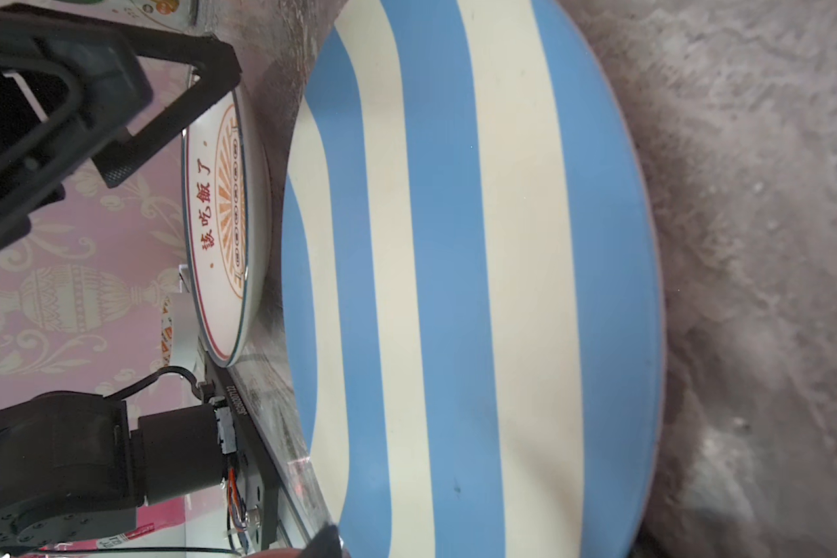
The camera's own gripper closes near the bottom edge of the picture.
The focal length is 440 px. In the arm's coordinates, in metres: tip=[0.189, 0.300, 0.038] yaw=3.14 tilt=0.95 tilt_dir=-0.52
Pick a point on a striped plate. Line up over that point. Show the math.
Striped plate: pixel (472, 288)
Where the gripper would land: (536, 516)
Error right in the picture ≈ -0.024 m
Error up in the picture ≈ 0.051 m
Picture right, in the arm's axes = (cos(yaw), sin(yaw)) = (cos(3.14), sin(3.14)) = (-1.000, 0.002)
Picture up, in the arm's axes = (-sin(yaw), cos(yaw)) = (-0.002, -1.000)
Move = error right × picture right + error up × picture up = -0.024 × (-1.000, 0.002) + 0.051 × (-0.002, -1.000) = (0.024, -0.051) m
New position = tip + move = (0.189, 0.300) + (0.024, -0.051) = (0.213, 0.249) m
Distance to move = √(0.024² + (-0.051)²) = 0.056 m
Already lined up (within 0.02 m)? 0.056 ≥ 0.02, so no
